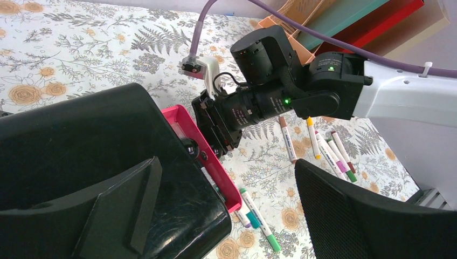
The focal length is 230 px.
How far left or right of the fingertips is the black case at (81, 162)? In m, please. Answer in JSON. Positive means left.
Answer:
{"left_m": 0.119}
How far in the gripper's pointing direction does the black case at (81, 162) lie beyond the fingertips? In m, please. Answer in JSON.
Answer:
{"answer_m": 0.020}
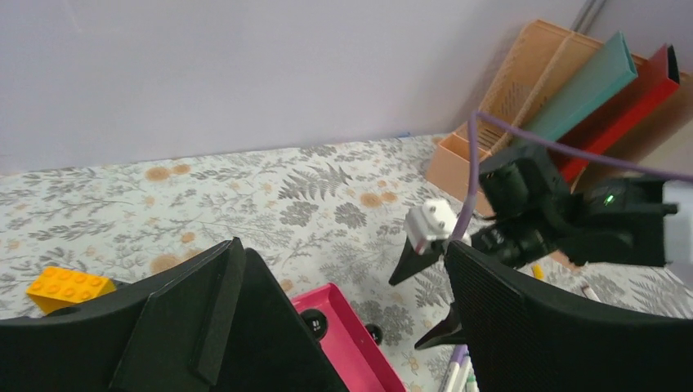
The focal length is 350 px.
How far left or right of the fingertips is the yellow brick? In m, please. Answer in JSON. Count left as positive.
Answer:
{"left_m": 0.276}
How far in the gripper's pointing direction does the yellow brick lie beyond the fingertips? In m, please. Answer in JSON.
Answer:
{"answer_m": 0.075}
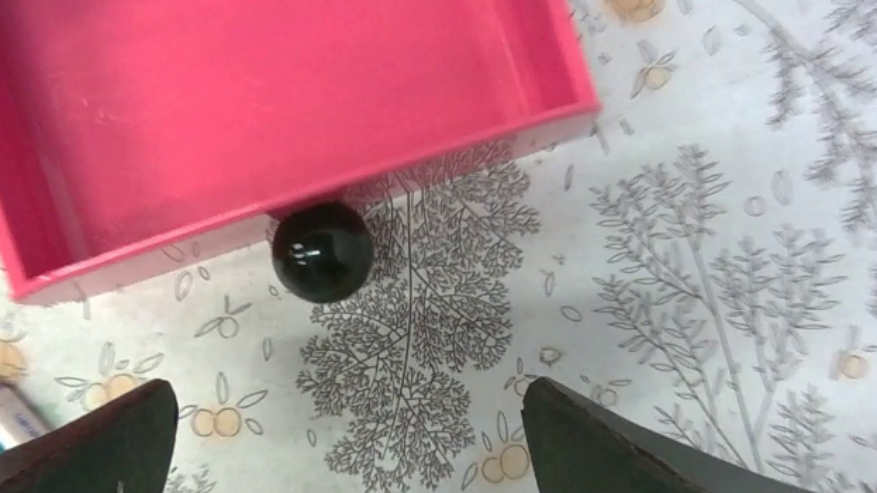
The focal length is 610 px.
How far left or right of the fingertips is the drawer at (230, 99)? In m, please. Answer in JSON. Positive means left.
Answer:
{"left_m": 0.040}
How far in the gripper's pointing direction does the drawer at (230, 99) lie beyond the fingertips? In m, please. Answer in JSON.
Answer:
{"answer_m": 0.103}
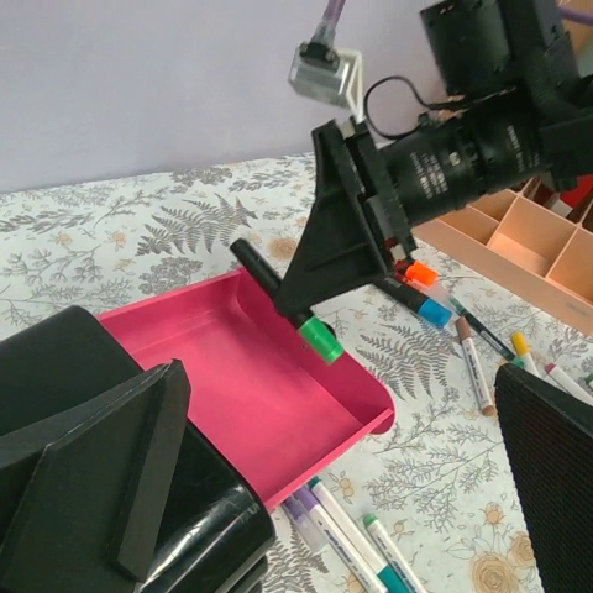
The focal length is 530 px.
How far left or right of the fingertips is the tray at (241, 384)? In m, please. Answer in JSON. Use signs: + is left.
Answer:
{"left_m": 0.074}
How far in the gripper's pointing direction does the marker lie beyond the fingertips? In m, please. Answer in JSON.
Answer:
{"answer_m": 0.140}
